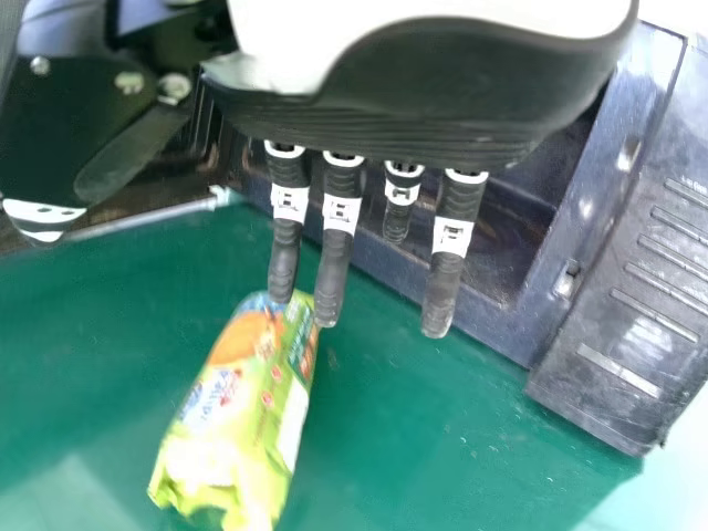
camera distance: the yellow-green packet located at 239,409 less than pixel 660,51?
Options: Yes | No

Yes

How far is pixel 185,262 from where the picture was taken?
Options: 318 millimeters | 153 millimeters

318 millimeters

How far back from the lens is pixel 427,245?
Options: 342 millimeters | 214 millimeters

342 millimeters

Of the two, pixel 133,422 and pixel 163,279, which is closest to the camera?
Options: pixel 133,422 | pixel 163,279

pixel 133,422

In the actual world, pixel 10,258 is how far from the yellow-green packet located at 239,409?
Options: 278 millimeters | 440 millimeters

278 millimeters

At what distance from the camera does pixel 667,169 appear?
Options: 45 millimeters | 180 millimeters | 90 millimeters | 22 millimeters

180 millimeters

